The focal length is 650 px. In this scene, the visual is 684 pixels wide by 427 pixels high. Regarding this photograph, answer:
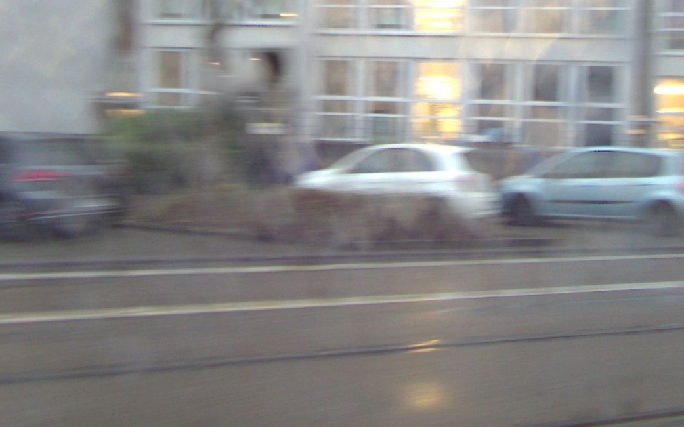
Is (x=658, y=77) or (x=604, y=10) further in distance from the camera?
(x=658, y=77)

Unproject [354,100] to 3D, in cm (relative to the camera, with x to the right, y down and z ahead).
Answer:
(43, -386, 2273)

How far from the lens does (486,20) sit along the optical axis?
2571 centimetres

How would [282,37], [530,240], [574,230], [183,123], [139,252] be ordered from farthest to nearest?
[282,37] > [183,123] > [574,230] > [530,240] > [139,252]

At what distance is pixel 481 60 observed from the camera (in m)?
26.1

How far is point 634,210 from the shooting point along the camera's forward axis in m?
11.7

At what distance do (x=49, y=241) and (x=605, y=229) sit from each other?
8.99 metres

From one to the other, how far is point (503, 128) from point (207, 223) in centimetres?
1474

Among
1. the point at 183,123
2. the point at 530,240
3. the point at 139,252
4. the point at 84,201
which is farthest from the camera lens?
the point at 183,123

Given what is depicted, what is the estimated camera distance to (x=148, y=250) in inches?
316

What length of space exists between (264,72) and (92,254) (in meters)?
25.3

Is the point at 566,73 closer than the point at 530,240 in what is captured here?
No

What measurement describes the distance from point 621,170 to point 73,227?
9.35 m

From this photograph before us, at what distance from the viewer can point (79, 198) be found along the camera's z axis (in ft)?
29.4

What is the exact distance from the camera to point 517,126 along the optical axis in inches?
863

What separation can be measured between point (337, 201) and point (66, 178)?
12.4 ft

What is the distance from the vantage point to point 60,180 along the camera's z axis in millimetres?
8845

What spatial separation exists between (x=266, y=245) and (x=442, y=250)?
2.52 meters

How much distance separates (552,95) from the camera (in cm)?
2162

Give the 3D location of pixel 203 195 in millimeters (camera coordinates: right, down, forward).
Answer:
(-2315, -292, 10882)

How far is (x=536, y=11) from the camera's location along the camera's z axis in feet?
84.0

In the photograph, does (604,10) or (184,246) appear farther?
(604,10)

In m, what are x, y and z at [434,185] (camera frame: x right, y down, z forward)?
(1.59, -0.45, 10.97)
